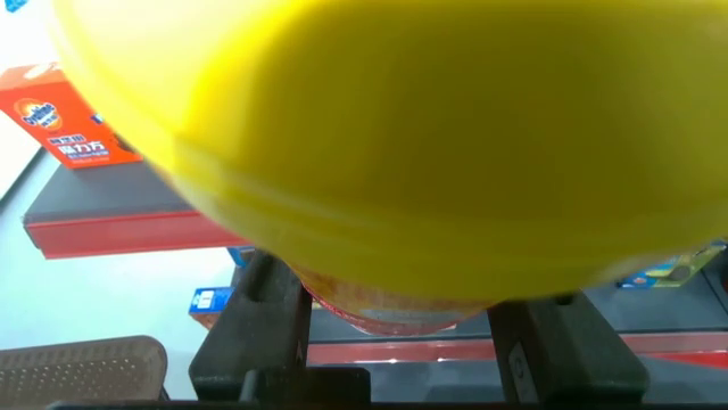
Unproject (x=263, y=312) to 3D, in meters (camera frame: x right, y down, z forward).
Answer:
(-0.020, 0.021, 0.075)

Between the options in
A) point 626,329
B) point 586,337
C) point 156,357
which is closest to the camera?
point 586,337

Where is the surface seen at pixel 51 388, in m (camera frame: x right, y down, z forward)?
(-0.280, 0.161, 0.329)

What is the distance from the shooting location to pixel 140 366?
320mm

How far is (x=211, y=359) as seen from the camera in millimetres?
66

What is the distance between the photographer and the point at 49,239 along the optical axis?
14.01 inches

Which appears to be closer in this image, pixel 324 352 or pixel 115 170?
pixel 115 170

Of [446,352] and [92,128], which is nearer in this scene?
[92,128]

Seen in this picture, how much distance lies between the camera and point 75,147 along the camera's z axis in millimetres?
373

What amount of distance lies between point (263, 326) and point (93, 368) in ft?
1.166

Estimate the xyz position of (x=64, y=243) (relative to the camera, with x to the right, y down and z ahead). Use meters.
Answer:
(-0.293, 0.033, 0.359)

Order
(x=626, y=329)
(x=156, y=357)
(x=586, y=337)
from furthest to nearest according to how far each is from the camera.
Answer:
(x=626, y=329) → (x=156, y=357) → (x=586, y=337)

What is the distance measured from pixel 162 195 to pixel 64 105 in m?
0.117

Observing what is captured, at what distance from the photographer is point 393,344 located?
636mm

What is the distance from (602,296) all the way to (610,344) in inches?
25.77

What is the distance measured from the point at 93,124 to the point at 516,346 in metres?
0.417

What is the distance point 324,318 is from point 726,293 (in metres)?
0.659

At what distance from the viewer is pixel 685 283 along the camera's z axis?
59.1 centimetres

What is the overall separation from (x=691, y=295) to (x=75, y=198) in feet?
2.821

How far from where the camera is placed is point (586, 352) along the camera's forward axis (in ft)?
0.221

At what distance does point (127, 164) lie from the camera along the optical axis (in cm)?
38.9

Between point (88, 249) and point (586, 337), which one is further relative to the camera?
point (88, 249)

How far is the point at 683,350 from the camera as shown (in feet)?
1.890
